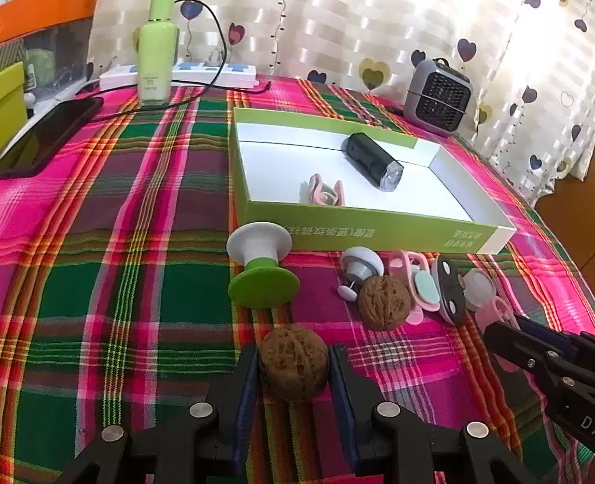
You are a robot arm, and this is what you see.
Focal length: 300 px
which is nearer, the spot at pixel (202, 254) or the spot at pixel (422, 226)
Format: JSON -> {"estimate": "spot at pixel (202, 254)"}
Estimate how far the spot at pixel (435, 67) lies from the spot at pixel (202, 254) in the physical scene. I need it in mm. Format: JSON -> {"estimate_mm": 491}
Work out how much farther the spot at pixel (377, 187) lies from the camera than the spot at pixel (427, 334) does. I need it in mm. Format: JSON -> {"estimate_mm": 105}
Please tell me whether the spot at pixel (435, 67) or the spot at pixel (355, 384) is farther from the camera. Format: JSON -> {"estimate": "spot at pixel (435, 67)"}
